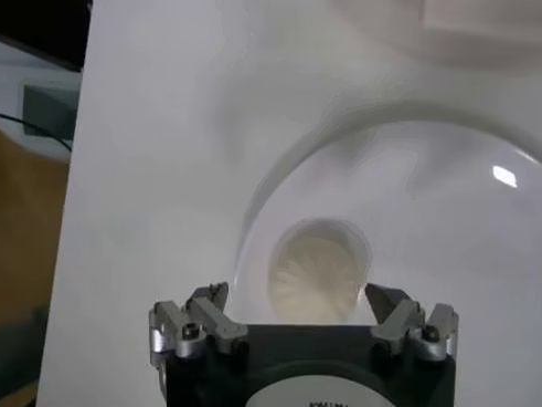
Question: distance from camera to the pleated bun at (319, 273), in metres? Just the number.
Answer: 0.289

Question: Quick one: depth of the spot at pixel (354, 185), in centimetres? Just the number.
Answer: 32.1

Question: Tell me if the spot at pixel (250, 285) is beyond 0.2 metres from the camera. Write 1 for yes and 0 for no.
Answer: 1

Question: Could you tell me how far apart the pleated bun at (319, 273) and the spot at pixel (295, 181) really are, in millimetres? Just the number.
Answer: 81

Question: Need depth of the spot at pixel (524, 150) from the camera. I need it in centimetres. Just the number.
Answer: 31.9

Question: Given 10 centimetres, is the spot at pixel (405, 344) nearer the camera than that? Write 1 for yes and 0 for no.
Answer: 0

